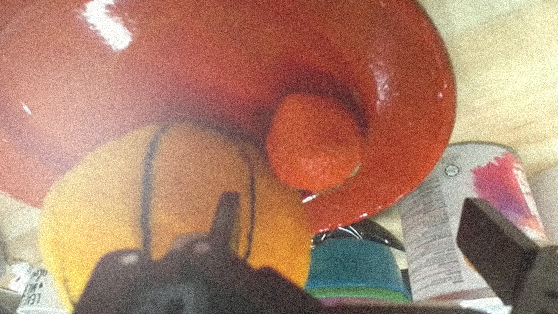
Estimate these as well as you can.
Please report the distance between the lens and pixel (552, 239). Approx. 21.5 centimetres.
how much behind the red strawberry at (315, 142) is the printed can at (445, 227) Approx. 4.1 centimetres.
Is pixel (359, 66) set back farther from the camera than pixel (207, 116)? No.
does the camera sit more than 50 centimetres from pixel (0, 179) No.
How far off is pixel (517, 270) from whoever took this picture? Approx. 12.4 centimetres.
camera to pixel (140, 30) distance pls Approx. 15.4 centimetres.
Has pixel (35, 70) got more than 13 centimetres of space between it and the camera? Yes.
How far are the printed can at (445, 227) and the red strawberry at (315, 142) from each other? Approx. 9.1 centimetres.
